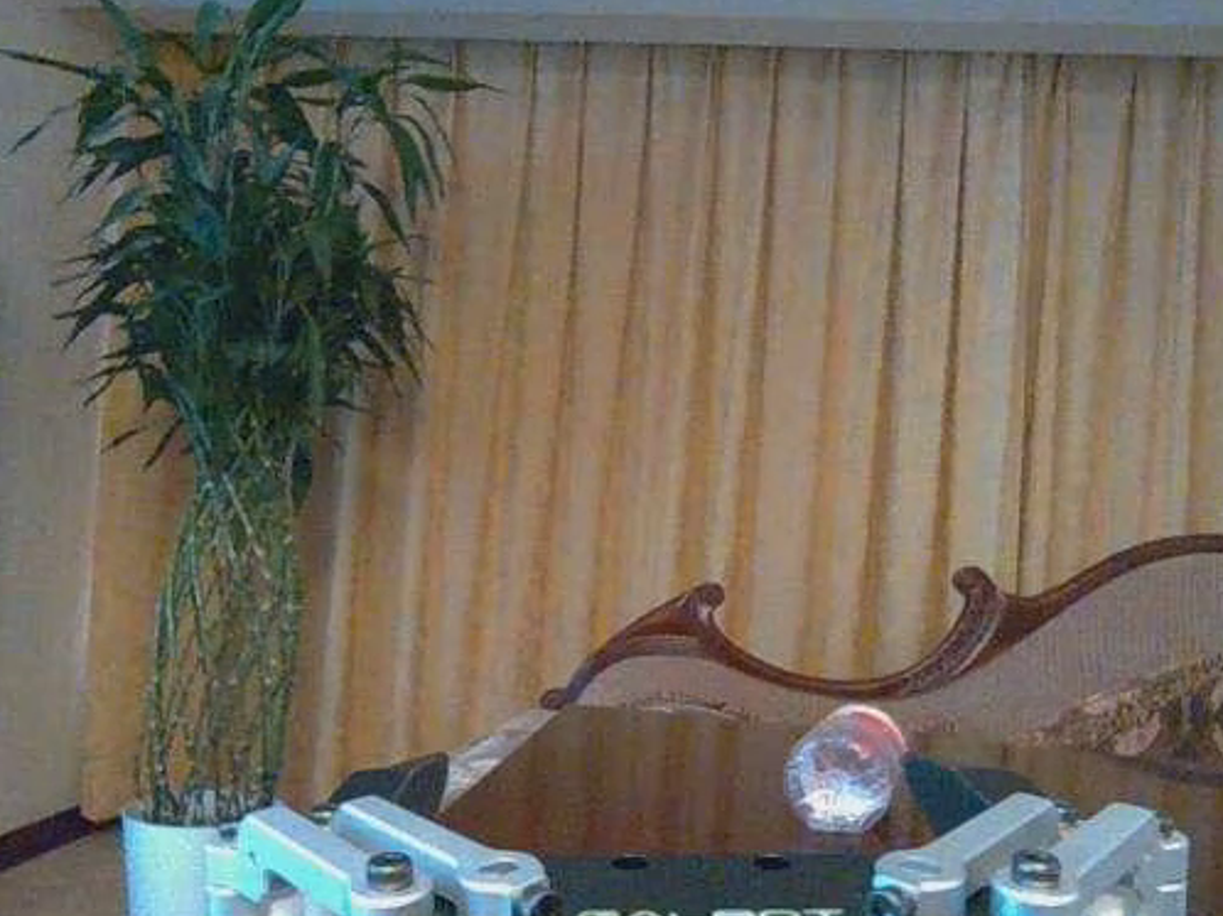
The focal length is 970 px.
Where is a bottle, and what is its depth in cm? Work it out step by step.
Pixel: (841, 769)
Edge pixels: (810, 732), (884, 807)
Span in pixels = √((884 − 810)² + (807 − 732)²) = 105 px
True span ≈ 6.2 cm
Distance = focal length × true span / span in pixels = 970 × 6.2 / 105 = 57.3 cm
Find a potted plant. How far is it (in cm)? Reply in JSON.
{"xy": [241, 271], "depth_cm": 196.2}
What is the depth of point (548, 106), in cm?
271.4
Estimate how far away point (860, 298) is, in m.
2.61
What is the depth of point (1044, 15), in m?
2.35
